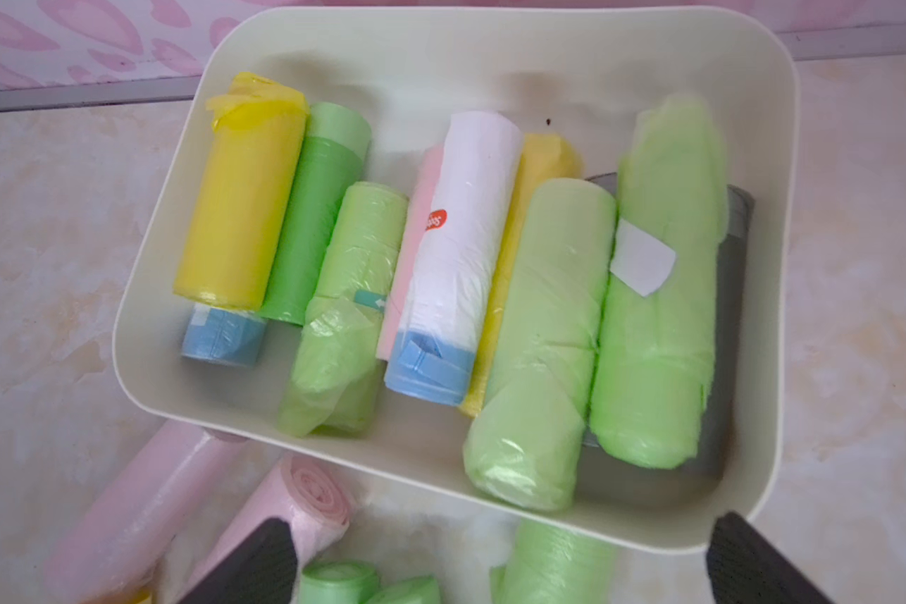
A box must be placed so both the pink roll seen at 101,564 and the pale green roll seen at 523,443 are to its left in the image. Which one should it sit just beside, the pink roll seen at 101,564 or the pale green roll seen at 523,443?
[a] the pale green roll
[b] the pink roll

[a] the pale green roll

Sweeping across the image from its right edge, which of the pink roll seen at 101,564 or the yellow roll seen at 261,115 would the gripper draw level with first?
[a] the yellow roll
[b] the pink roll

[a] the yellow roll

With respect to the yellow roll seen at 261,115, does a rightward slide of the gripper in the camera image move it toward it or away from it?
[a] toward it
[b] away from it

[b] away from it

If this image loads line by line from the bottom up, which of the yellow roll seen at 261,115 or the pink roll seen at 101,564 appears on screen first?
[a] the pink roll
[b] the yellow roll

[a] the pink roll

